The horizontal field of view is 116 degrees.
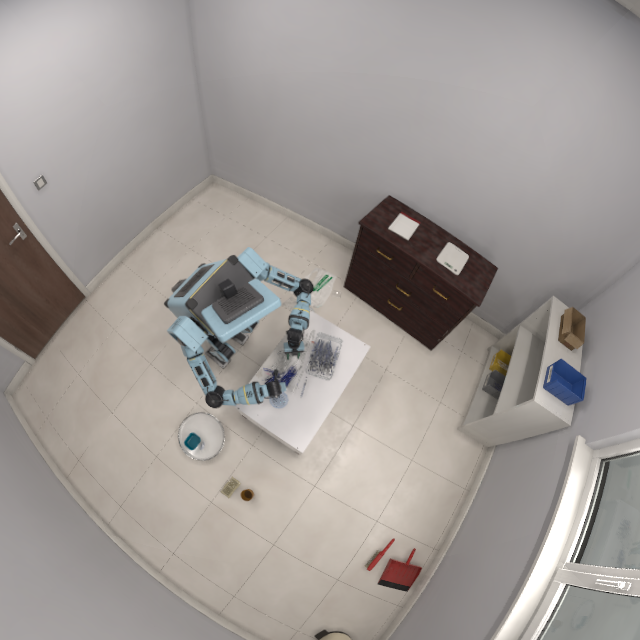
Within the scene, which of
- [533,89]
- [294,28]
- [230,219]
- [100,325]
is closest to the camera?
[533,89]

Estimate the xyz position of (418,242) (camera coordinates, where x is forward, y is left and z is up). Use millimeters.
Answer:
(1904, -627, 493)

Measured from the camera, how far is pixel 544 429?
147.1 cm

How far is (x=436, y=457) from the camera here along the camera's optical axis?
2.042m

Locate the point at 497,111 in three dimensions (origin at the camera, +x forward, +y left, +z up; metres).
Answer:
(1.234, -0.941, 1.106)

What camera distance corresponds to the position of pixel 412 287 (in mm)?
2062

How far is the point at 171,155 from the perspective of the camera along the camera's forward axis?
2407 millimetres

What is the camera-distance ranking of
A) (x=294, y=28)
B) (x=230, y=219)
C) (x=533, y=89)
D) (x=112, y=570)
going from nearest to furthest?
(x=533, y=89) < (x=112, y=570) < (x=294, y=28) < (x=230, y=219)

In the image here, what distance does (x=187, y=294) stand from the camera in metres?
1.440

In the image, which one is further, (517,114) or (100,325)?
(100,325)

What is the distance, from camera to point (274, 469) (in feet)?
6.327

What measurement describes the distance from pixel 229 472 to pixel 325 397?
847 millimetres

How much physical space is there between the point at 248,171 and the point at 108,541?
3268 mm

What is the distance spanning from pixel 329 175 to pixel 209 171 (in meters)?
1.521

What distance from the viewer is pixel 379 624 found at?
1432mm

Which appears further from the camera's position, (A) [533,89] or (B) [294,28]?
(B) [294,28]

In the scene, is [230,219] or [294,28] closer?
[294,28]

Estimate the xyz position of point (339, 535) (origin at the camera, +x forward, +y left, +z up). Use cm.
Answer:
(175.2, -12.9, -142.5)

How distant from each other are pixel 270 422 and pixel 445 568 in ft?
5.035

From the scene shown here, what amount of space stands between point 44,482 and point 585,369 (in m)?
3.590

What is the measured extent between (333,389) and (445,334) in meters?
0.932

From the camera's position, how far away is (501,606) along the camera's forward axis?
868 millimetres

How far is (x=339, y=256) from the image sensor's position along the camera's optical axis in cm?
277.6
